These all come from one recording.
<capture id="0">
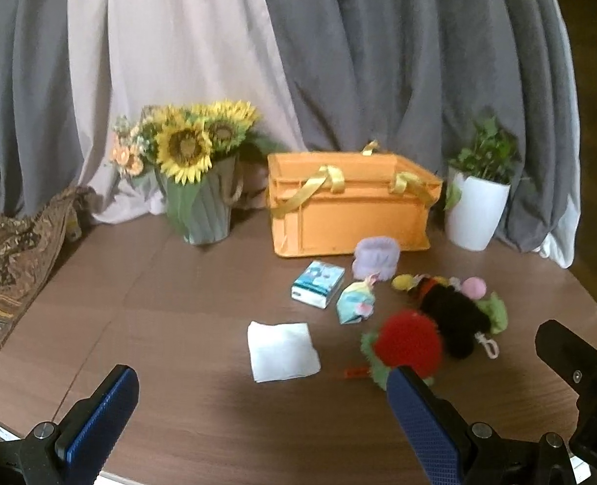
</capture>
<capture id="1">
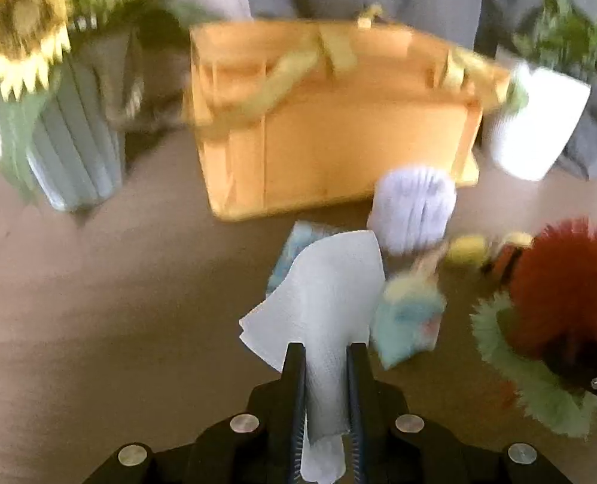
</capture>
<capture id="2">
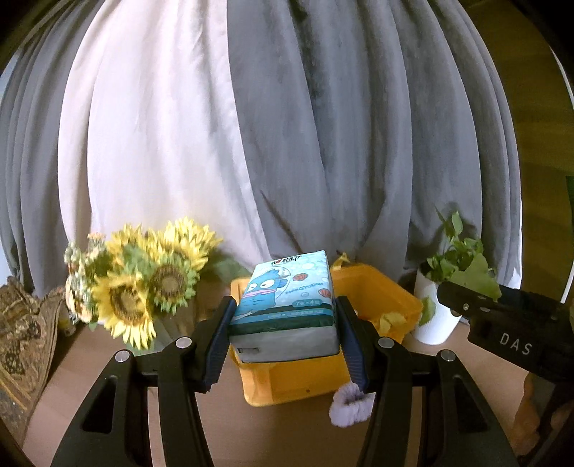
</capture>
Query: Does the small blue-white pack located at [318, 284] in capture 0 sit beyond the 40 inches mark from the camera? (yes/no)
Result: no
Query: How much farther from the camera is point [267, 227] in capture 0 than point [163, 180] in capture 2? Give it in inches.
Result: 9.7
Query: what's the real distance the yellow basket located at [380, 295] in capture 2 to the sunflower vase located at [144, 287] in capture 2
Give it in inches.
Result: 15.2
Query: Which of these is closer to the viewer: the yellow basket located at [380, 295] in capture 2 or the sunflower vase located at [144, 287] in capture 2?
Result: sunflower vase
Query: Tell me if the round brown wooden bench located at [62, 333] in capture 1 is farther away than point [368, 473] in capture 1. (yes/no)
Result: yes
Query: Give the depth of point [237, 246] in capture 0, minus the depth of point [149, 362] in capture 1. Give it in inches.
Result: 13.2
